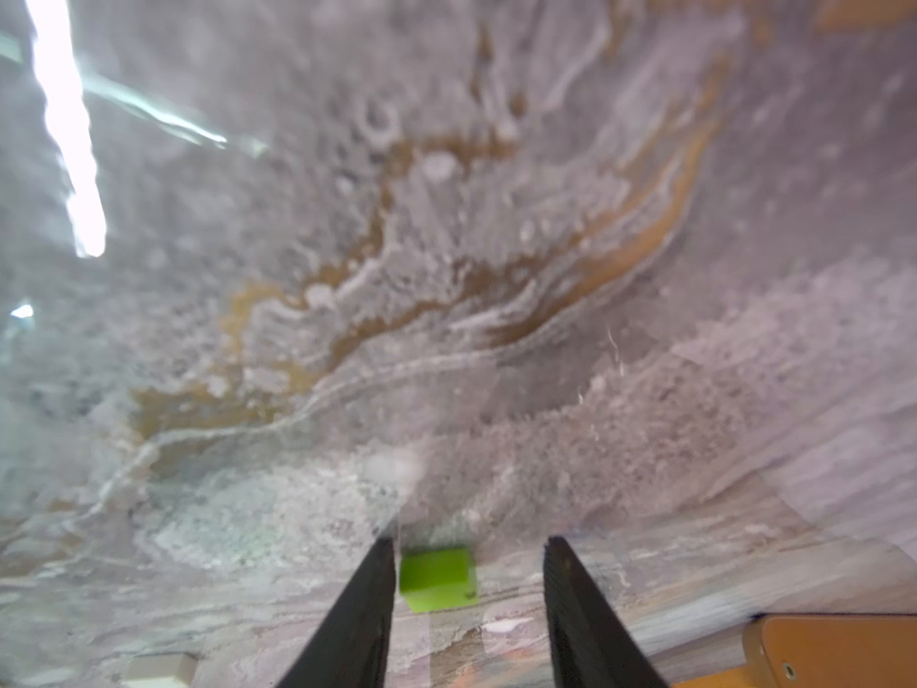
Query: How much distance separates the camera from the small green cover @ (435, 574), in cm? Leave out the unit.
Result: 9.6
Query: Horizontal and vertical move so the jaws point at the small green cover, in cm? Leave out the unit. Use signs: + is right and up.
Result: (-0.9, -0.4)
